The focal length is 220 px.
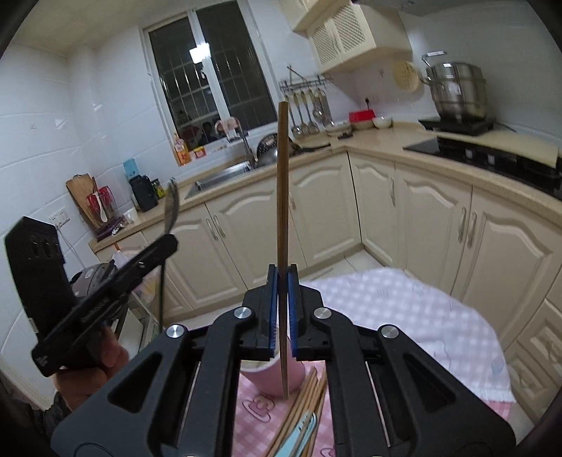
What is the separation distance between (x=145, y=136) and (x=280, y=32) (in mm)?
1356

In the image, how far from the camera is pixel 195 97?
4.693ft

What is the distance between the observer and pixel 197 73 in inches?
53.40

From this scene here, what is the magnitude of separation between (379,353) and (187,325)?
1611 mm

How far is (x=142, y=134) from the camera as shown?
1.315 m

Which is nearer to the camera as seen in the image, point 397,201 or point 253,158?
point 397,201

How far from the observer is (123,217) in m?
1.186

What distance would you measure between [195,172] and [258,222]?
751 millimetres

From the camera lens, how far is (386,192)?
0.993 metres

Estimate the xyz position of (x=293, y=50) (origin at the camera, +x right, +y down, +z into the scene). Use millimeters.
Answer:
(88, -1344, 1386)

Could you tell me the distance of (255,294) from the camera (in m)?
0.095

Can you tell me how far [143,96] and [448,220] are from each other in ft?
6.601

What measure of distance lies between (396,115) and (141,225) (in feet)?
6.082

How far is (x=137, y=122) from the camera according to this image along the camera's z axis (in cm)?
126.9

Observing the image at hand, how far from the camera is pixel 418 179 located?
0.735 metres

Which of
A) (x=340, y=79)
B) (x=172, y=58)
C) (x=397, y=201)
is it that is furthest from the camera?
(x=340, y=79)

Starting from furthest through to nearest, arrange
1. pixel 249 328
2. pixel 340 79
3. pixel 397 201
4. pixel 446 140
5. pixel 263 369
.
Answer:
pixel 340 79 > pixel 397 201 > pixel 446 140 > pixel 263 369 > pixel 249 328

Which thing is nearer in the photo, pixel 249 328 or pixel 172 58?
pixel 249 328

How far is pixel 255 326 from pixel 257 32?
194.7cm

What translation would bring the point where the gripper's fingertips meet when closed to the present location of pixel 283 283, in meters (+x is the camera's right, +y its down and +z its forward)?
(-0.001, -0.001, -0.015)

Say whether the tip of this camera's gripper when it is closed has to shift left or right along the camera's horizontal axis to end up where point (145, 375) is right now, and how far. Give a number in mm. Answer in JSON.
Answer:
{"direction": "left", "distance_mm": 45}

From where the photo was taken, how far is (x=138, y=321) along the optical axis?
880 mm

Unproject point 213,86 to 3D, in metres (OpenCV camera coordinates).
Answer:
(-0.551, -1.028, 1.436)

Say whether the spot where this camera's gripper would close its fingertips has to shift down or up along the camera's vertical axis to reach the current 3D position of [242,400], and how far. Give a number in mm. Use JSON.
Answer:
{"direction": "down", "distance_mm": 252}

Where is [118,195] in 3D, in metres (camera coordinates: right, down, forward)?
(-1.209, -0.154, 1.257)

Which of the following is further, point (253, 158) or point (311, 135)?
point (311, 135)

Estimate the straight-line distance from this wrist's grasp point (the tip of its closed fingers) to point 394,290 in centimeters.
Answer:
32.4
